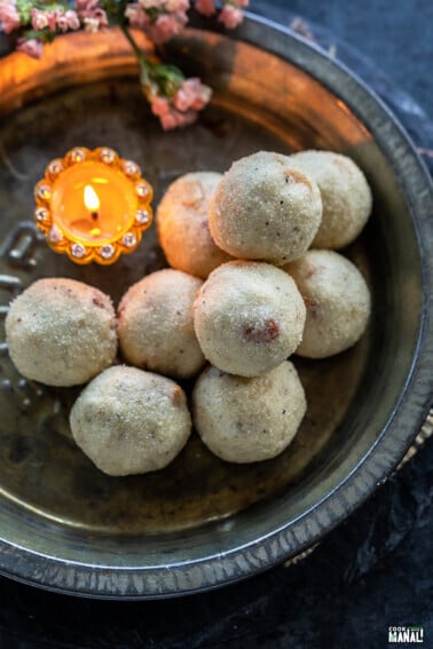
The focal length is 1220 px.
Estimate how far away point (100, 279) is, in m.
0.452
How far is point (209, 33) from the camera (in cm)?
45.2
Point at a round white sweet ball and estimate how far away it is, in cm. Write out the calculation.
Pixel: (131, 421)
Edge pixels: (70, 421), (190, 421)
Apparent size = 190 − 70 = 120 px
Actual size ≈ 4.1 cm
Distance from the camera = focal length × actual size ÷ apparent size = 1220 × 4.1 ÷ 120 = 41.7 cm
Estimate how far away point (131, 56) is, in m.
0.463
